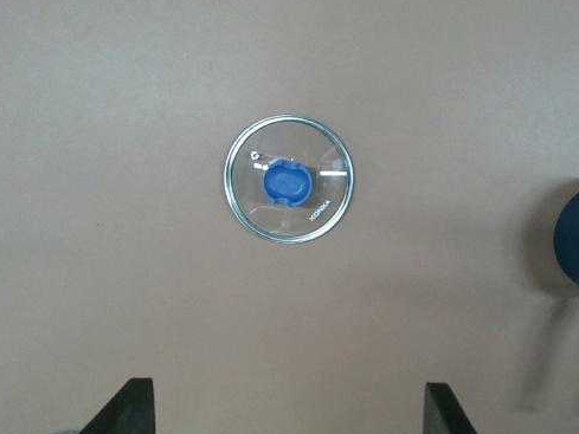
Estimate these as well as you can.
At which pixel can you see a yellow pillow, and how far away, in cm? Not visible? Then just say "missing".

missing

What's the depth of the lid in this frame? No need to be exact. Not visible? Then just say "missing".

The scene depth at the lid is 56 centimeters.

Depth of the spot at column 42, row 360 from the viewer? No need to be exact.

The range from the camera to the spot at column 42, row 360 is 68 centimeters.

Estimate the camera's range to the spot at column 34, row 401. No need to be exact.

The camera sees the spot at column 34, row 401 at a depth of 69 centimeters.

